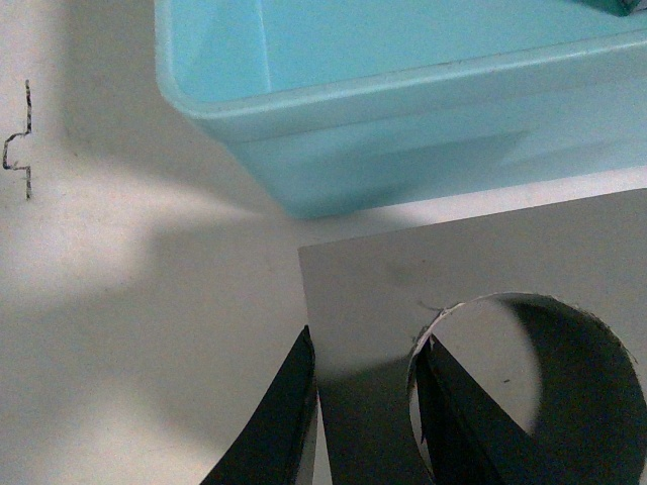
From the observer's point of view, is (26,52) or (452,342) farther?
(26,52)

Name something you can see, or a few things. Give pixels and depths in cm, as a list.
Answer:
- blue box (405, 131): 10.6 cm

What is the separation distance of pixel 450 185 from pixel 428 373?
0.101 meters

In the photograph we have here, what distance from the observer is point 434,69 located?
8.3 cm

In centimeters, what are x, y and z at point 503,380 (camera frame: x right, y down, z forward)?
(4.6, 3.4, 10.3)

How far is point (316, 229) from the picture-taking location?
186mm

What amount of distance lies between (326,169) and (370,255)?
3.9 cm

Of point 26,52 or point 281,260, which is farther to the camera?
point 26,52

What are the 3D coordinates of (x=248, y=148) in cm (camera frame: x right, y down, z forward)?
(-1.9, -2.5, 10.2)

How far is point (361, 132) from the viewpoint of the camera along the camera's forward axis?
103 mm

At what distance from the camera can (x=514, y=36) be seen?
196 millimetres

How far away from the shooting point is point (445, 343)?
10.3 centimetres

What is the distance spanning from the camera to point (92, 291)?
18.9 cm

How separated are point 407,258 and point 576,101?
0.061 meters

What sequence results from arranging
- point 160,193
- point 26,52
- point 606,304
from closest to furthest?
point 606,304 < point 160,193 < point 26,52

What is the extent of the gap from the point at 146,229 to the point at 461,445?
17.1cm

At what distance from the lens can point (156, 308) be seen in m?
0.184

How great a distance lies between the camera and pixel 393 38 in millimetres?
201
